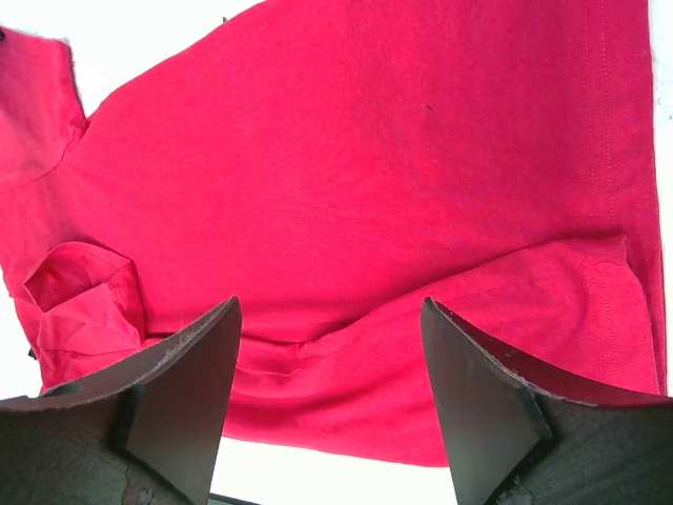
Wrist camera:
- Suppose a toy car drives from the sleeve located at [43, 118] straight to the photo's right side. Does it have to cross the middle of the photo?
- Yes.
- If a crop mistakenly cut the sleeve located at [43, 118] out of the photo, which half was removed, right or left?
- Left.
